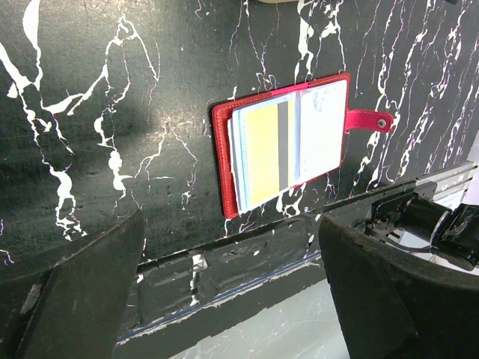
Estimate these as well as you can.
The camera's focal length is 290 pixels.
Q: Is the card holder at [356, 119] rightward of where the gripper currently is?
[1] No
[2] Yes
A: [2]
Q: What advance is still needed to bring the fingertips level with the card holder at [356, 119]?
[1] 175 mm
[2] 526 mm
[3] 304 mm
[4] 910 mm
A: [1]
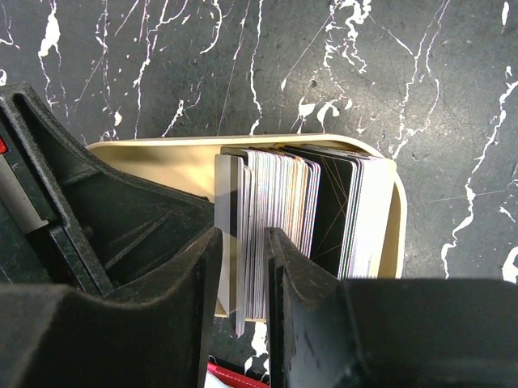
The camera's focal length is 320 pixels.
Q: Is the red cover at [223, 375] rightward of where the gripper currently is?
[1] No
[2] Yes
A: [1]
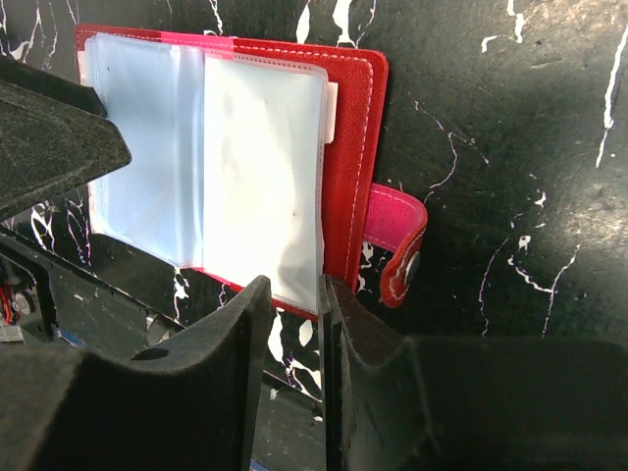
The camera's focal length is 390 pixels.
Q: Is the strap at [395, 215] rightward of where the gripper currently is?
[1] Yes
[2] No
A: [1]
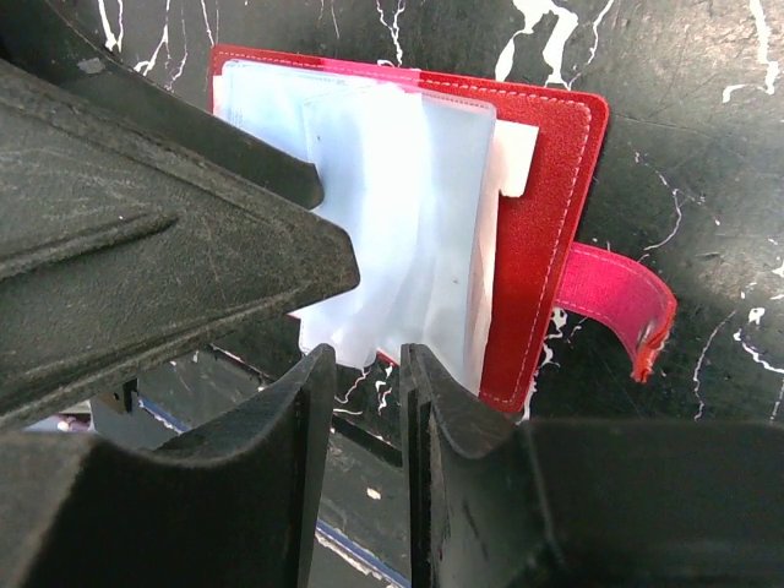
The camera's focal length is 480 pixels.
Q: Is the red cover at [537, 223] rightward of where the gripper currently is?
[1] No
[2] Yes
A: [2]
